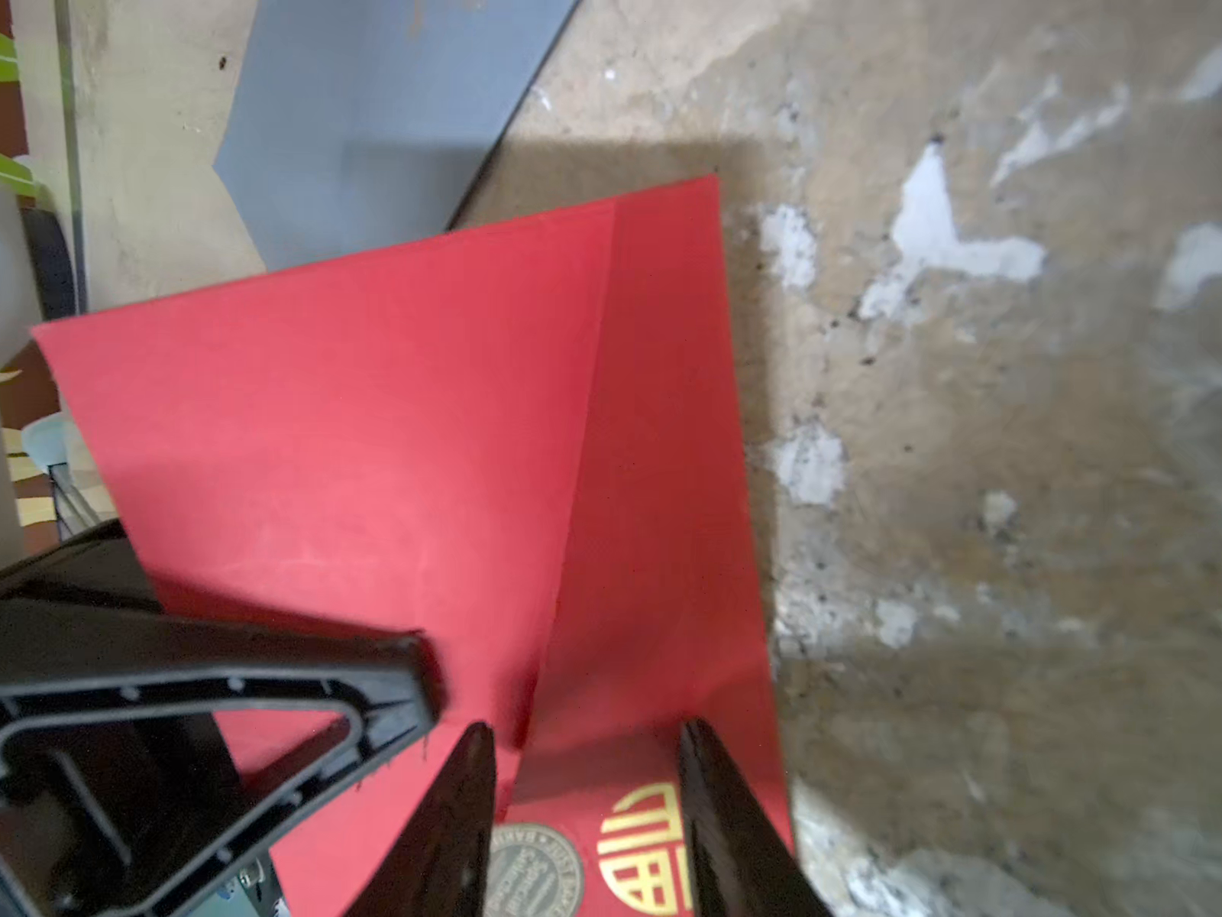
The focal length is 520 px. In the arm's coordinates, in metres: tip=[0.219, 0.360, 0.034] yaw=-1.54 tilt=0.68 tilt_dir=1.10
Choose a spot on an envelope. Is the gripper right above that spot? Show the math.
Envelope: pixel (425, 437)
Spot straight below the gripper: (585, 750)
Gap right in the image ≈ -0.023 m
Gap up in the image ≈ 0.055 m
Image right, in the arm's axes = (cos(yaw), sin(yaw)) = (cos(-1.54), sin(-1.54)) = (0.031, -1.000)
Image up, in the arm's axes = (-sin(yaw), cos(yaw)) = (1.000, 0.031)
Move = gap right · image right + gap up · image up = -0.023 · (0.031, -1.000) + 0.055 · (1.000, 0.031) = (0.054, 0.025) m
Target = tip + move = (0.219, 0.360) + (0.054, 0.025) = (0.273, 0.385) m
Length of the move = √(0.054² + 0.025²) = 0.060 m
Lined up (within 0.02 m)? 0.060 ≥ 0.02, so no
